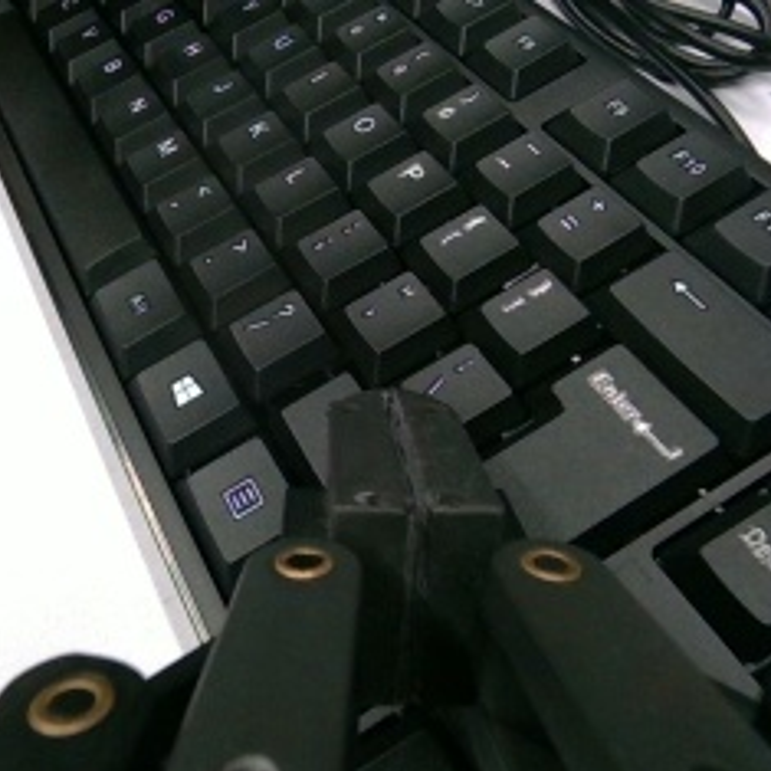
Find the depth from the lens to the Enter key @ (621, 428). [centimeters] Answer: 10.7 cm
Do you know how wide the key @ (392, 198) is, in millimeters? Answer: 17 mm
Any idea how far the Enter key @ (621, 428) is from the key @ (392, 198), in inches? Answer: 2.4 in
